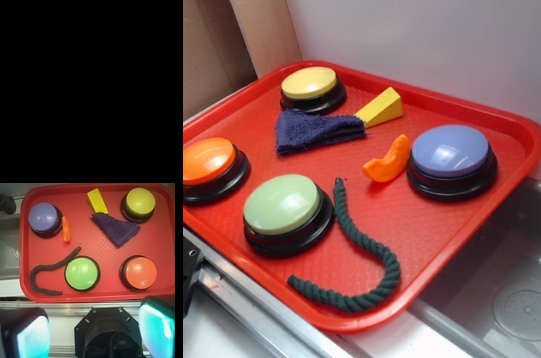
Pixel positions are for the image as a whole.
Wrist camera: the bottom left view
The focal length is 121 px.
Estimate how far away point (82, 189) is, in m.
0.31
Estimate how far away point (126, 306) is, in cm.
29.8
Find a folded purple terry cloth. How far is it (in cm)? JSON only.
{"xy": [117, 228], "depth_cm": 28.6}
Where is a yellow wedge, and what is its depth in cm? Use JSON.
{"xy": [97, 201], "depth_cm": 29.4}
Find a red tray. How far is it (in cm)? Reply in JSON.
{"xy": [167, 237], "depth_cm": 30.8}
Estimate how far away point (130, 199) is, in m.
0.28
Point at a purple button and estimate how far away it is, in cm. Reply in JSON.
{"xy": [43, 217], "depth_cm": 27.9}
